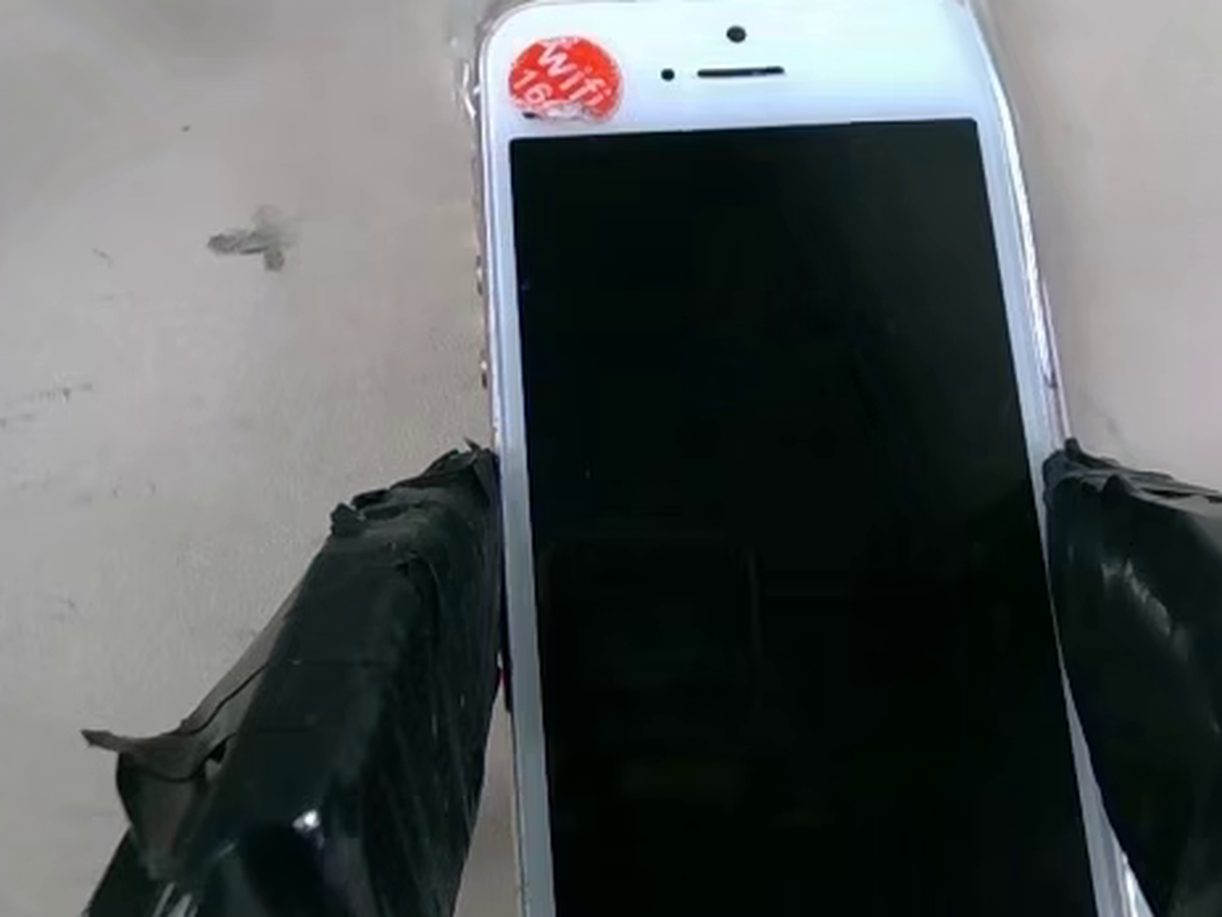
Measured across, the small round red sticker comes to 1.1 centimetres.
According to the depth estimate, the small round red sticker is 10.7 centimetres from the camera.
